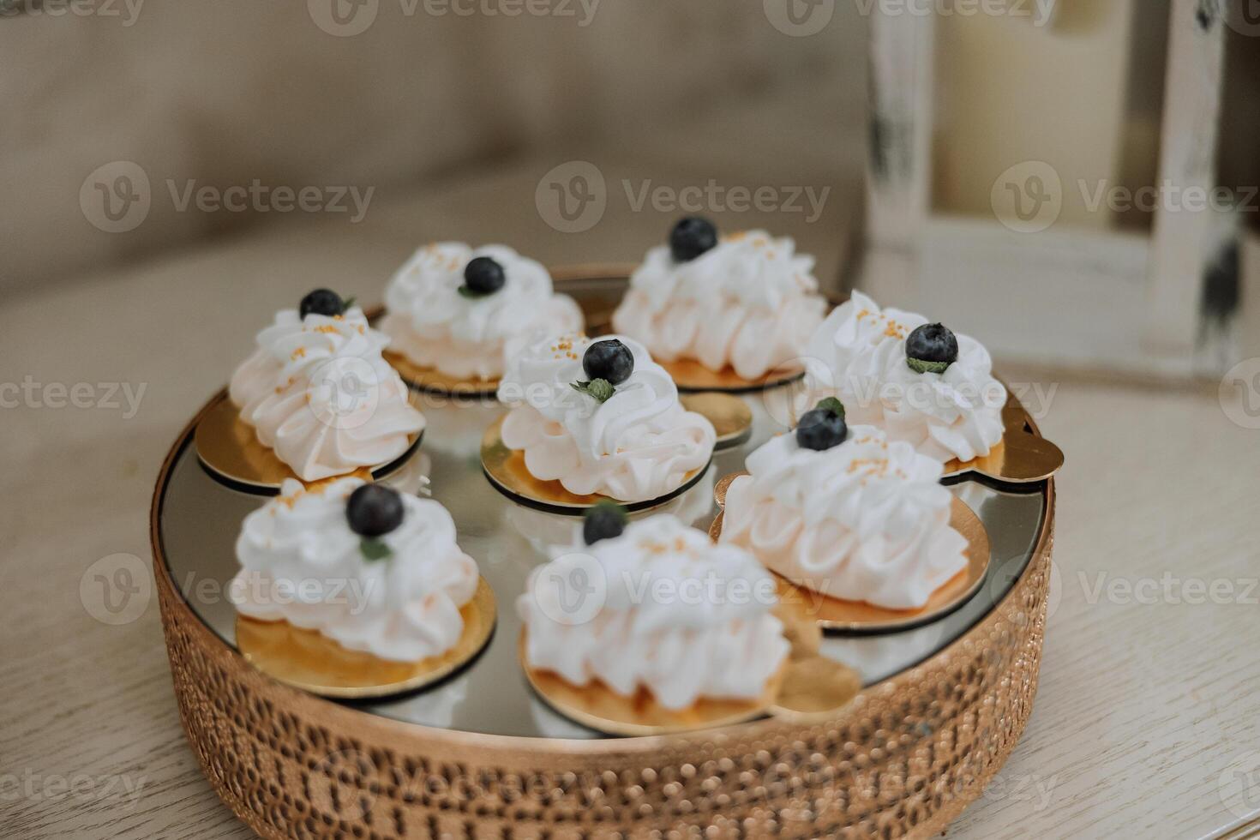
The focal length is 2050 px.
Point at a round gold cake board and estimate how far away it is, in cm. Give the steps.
Pixel: (649, 717)
Edges: (549, 705), (858, 676)
Size in the image = √((858 − 549)² + (705 − 676)²) = 310 px
Real size ≈ 8.2 cm
Depth = focal length × real size ÷ size in the image = 2050 × 8.2 ÷ 310 = 54.2 cm
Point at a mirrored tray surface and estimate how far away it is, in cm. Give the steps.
Pixel: (525, 549)
Edges: (165, 549), (1022, 568)
Size in the image = √((1022 − 165)² + (568 − 549)²) = 857 px
Real size ≈ 26.1 cm
Depth = focal length × real size ÷ size in the image = 2050 × 26.1 ÷ 857 = 62.4 cm
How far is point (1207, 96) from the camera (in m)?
0.759
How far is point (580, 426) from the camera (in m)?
0.637
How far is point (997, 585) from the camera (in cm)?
58.5
